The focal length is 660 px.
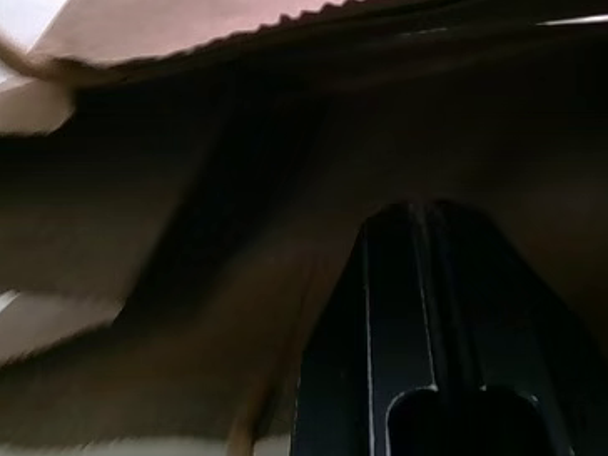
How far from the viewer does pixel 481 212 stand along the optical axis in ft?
0.267

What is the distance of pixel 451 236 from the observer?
0.078m

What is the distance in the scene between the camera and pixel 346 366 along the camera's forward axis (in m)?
0.065

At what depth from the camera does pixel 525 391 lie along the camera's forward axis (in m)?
0.060

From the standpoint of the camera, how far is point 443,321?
6.9cm

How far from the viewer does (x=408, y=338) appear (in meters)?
0.066

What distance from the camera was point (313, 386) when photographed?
0.064m

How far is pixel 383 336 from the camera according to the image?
6.7 cm

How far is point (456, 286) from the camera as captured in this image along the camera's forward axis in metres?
0.071
